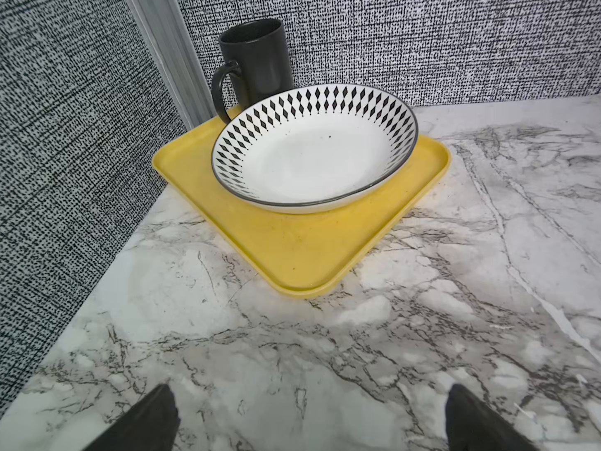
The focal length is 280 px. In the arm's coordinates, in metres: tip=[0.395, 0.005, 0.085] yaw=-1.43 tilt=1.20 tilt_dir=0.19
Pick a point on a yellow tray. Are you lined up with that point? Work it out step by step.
Yellow tray: pixel (305, 253)
Spot straight below the gripper: (322, 436)
Error right in the image ≈ -0.006 m
Error up in the image ≈ 0.118 m
Image right, in the arm's axes = (cos(yaw), sin(yaw)) = (cos(-1.43), sin(-1.43)) = (0.140, -0.990)
Image up, in the arm's axes = (-sin(yaw), cos(yaw)) = (0.990, 0.140)
Move = error right · image right + error up · image up = -0.006 · (0.140, -0.990) + 0.118 · (0.990, 0.140) = (0.116, 0.022) m
Goal = tip + move = (0.395, 0.005) + (0.116, 0.022) = (0.511, 0.027) m
Length of the move = √(0.116² + 0.022²) = 0.118 m
Lined up (within 0.02 m)? 0.118 ≥ 0.02, so no
